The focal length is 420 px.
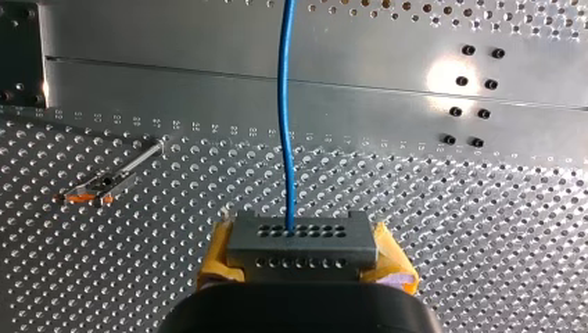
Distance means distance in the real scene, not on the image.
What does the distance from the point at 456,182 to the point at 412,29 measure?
0.168m

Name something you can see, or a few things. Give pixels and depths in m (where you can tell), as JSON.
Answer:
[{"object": "grey connector", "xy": [301, 236]}, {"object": "orange-tipped clip", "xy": [97, 188], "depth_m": 0.307}, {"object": "blue cable", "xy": [286, 104]}]

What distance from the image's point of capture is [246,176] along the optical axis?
1.485ft

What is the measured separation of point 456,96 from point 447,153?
0.060 meters

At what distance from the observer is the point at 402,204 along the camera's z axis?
0.463m

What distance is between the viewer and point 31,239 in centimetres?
47.4

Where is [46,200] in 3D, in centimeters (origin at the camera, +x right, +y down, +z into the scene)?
(-27.2, 2.4, 45.8)

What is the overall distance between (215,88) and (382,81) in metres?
0.169

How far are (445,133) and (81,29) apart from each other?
38.0 cm

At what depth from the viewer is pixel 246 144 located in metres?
0.443

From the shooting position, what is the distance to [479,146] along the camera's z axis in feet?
1.444

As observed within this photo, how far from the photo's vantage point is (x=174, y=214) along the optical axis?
46.5cm

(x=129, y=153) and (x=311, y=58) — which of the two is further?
(x=129, y=153)

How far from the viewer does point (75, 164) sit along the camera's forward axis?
17.58 inches

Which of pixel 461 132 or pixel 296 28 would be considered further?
pixel 461 132

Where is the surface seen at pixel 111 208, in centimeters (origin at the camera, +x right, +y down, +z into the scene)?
(-20.3, 3.3, 46.2)

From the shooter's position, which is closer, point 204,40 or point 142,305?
point 204,40

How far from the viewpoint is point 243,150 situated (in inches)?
17.47
